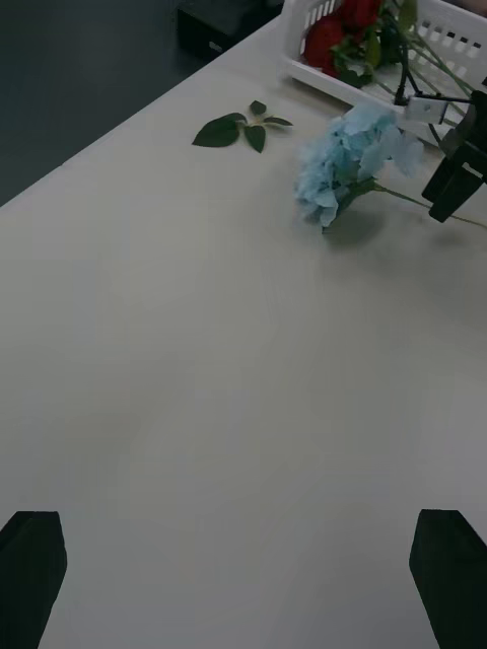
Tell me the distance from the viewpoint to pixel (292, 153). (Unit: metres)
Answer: About 0.586 m.
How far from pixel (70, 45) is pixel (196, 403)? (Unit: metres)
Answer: They're about 2.533 m apart.
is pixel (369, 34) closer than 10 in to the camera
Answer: No
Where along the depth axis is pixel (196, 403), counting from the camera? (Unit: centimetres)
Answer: Looks like 36.5 cm.
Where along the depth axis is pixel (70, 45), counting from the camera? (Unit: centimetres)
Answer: About 212.9 cm.
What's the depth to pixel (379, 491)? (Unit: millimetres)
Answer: Maybe 345 mm.
